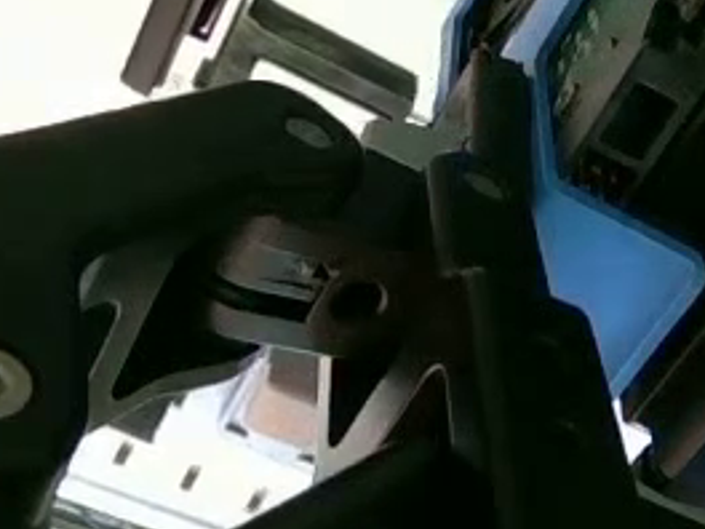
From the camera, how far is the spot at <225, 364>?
10.6 centimeters.
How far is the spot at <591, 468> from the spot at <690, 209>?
6.1 centimeters.
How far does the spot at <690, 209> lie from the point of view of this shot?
13.0 centimeters.
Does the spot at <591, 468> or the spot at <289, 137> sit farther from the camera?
The spot at <289, 137>.
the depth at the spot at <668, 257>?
12.3 centimeters.
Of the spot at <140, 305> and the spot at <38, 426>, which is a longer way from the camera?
The spot at <140, 305>.
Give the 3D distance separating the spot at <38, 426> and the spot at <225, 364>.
3.5 centimeters.
